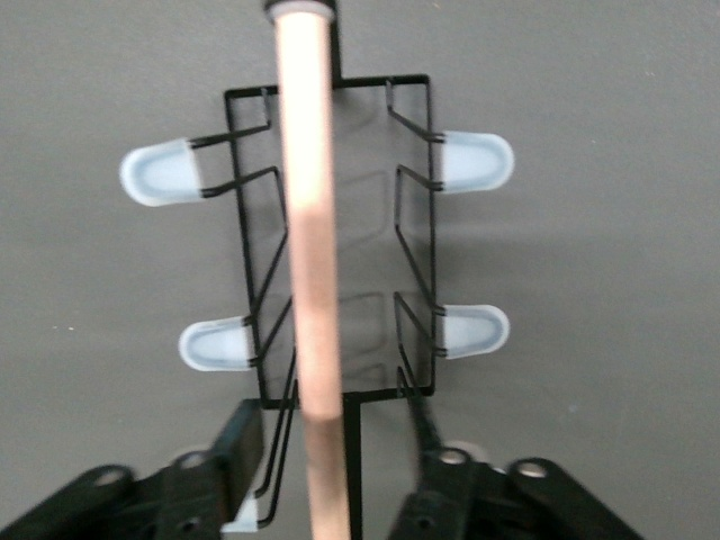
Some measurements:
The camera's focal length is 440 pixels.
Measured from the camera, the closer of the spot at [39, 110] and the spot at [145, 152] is the spot at [145, 152].
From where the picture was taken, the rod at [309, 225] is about 127 millimeters away.
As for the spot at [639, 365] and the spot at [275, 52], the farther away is the spot at [639, 365].
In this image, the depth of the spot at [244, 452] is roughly 136 millimeters.
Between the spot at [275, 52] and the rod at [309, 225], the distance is 194 millimeters.
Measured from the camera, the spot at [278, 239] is 301 millimeters away.
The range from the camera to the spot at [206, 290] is 309 millimeters.
